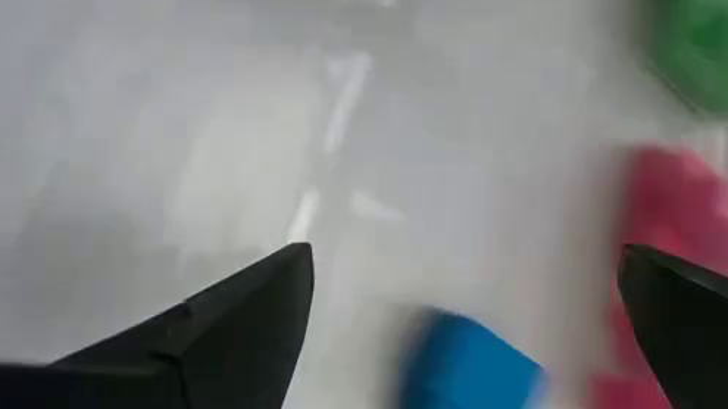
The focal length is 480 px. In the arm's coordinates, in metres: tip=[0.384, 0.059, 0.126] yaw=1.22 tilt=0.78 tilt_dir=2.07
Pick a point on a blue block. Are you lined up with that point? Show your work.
Blue block: pixel (472, 381)
Spot straight below the gripper: (287, 279)
Gap right in the image ~ 0.081 m
Gap up in the image ~ -0.046 m
Image right, in the arm's axes = (cos(yaw), sin(yaw)) = (cos(1.22), sin(1.22)) = (0.344, 0.939)
Image up, in the arm's axes = (-sin(yaw), cos(yaw)) = (-0.939, 0.344)
Move = gap right * image right + gap up * image up = 0.081 * (0.344, 0.939) + (-0.046) * (-0.939, 0.344) = (0.071, 0.060) m
Goal = tip + move = (0.384, 0.059) + (0.071, 0.060) = (0.455, 0.119) m
Distance to move = sqrt(0.071**2 + 0.060**2) = 0.093 m
Lined up (within 0.02 m)? 0.093 >= 0.02, so no
